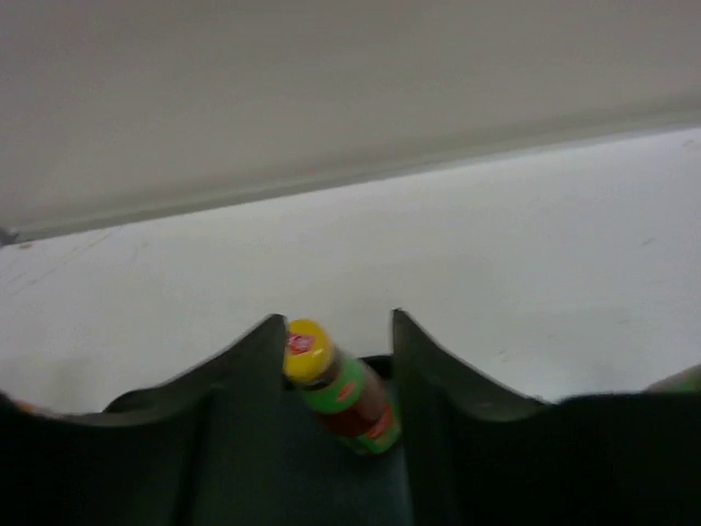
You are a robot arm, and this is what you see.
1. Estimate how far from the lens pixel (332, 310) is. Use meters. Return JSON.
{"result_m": 0.461}
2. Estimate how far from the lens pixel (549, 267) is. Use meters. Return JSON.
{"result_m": 0.421}
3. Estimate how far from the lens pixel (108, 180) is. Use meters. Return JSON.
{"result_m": 0.650}
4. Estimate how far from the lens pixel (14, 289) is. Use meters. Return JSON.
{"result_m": 0.628}
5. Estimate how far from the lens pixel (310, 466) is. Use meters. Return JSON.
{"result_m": 0.380}
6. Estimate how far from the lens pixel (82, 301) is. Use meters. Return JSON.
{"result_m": 0.575}
